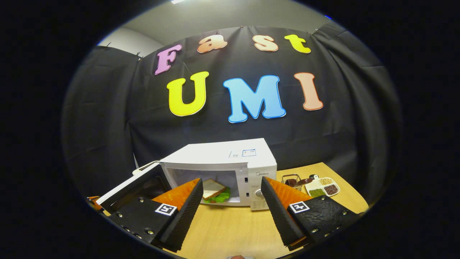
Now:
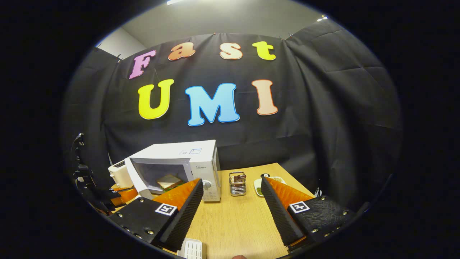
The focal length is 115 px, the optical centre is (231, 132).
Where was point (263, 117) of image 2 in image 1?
[309, 112]
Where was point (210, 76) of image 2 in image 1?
[249, 68]
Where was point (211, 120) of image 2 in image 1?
[255, 116]
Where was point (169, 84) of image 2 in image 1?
[203, 77]
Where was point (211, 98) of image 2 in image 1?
[254, 91]
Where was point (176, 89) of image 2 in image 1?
[212, 83]
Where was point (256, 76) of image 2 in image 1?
[296, 68]
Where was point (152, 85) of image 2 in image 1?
[183, 79]
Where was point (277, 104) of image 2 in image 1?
[322, 98]
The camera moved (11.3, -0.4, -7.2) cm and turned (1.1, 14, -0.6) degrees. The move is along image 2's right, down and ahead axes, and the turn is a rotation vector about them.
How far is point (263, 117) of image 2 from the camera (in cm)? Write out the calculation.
In image 1: (309, 112)
Lens distortion: too large to triangulate
Depth ≈ 76.4 cm
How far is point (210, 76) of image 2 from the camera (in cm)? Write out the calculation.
In image 1: (249, 68)
Lens distortion: too large to triangulate
Depth ≈ 72.0 cm
